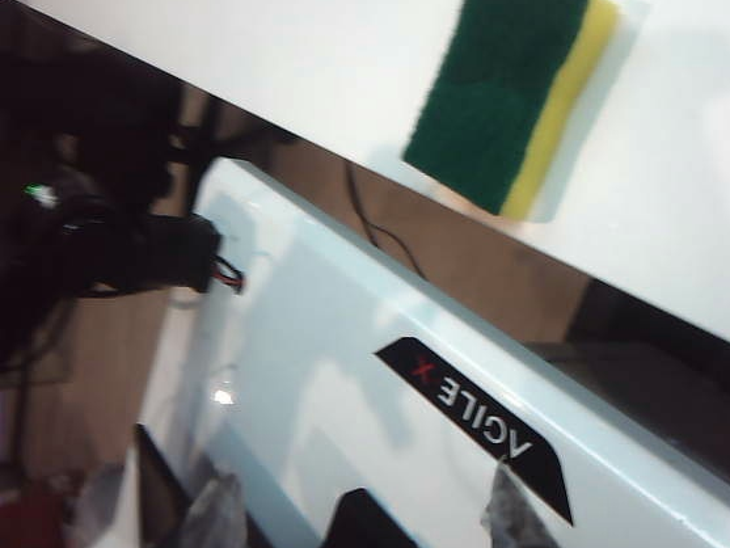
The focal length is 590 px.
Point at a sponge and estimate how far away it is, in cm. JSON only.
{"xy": [518, 88], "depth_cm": 26.7}
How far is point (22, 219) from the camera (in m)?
0.410
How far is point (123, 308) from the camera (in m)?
2.823
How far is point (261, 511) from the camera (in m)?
0.448
